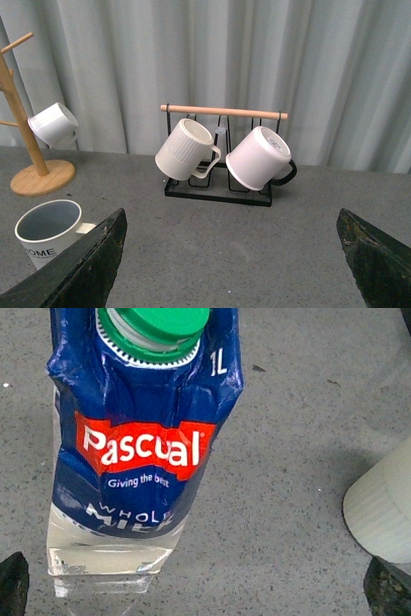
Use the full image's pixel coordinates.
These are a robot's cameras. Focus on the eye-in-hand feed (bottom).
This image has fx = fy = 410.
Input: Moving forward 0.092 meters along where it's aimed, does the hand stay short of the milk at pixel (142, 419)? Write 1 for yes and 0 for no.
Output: 0
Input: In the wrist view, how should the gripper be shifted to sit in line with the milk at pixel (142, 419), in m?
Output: Left 0.015 meters, then up 0.026 meters
